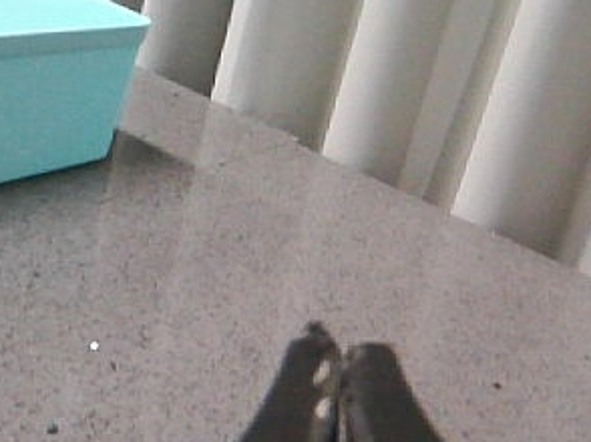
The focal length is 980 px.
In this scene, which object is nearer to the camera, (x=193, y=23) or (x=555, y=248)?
(x=555, y=248)

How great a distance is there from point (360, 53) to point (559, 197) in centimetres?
18.6

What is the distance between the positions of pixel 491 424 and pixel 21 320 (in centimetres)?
23.4

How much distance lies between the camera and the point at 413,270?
0.637 m

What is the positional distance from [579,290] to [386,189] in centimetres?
16.8

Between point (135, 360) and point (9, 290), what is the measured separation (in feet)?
0.258

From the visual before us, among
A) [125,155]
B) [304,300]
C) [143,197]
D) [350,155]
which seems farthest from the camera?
[350,155]

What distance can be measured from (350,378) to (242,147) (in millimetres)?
667

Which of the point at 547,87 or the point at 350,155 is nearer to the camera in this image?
the point at 547,87

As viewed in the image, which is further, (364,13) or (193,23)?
(193,23)

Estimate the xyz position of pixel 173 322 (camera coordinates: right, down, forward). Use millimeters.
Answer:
(-62, 51, 511)

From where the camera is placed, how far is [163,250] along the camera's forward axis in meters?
0.581

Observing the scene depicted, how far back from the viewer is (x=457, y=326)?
1.902ft

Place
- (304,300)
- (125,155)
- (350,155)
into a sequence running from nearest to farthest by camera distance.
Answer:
(304,300) < (125,155) < (350,155)

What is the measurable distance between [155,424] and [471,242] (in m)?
0.334

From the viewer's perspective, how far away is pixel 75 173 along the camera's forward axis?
64.5 centimetres

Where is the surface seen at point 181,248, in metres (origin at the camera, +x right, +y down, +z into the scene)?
(-0.066, 0.016, 0.586)

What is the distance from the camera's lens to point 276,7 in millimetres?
764

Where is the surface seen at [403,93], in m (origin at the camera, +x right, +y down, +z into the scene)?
(0.082, -0.098, 0.744)

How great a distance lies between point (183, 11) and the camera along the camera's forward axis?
0.819 meters

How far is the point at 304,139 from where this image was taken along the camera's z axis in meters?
0.815

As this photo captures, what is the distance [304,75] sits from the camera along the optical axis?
790 mm

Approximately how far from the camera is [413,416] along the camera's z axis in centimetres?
9.4
